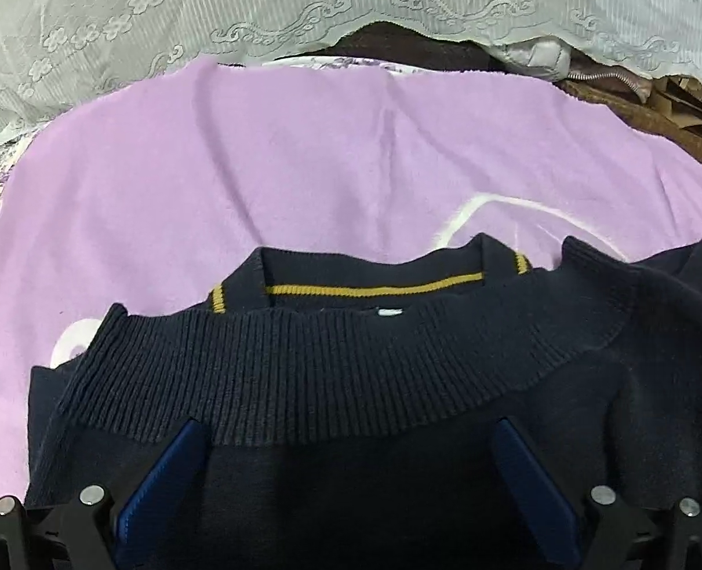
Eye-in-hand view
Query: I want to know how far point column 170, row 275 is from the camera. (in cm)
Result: 17.2 centimetres
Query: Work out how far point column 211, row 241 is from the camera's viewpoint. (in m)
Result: 0.181 metres
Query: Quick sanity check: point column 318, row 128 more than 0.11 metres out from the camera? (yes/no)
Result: yes
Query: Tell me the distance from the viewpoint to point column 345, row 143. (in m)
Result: 0.230 metres
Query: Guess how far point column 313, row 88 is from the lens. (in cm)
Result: 26.8 centimetres
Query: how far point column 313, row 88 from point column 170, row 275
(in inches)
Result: 7.8 inches
